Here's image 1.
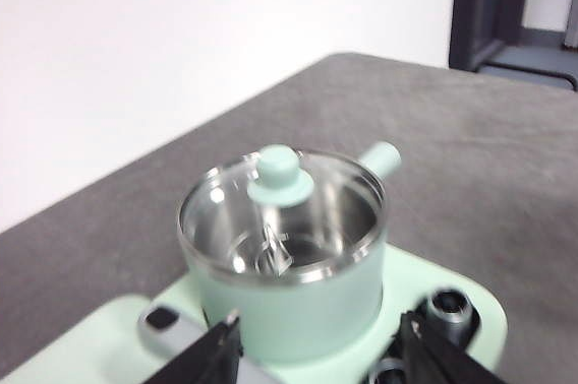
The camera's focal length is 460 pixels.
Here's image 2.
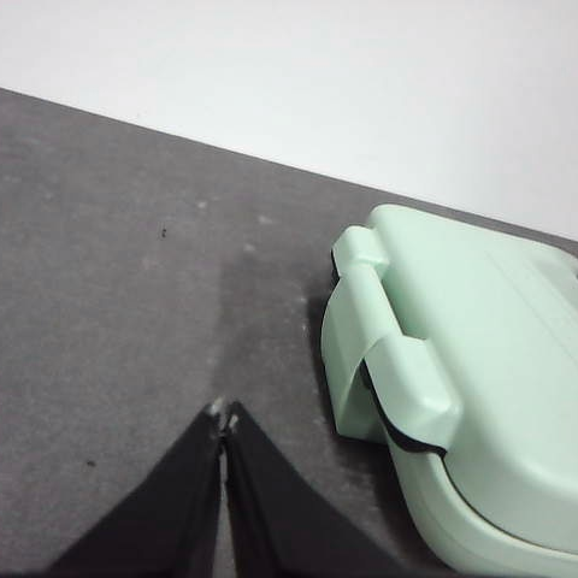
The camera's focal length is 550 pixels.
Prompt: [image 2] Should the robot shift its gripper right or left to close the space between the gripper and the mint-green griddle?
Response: right

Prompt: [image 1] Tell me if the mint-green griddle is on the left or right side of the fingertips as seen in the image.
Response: left

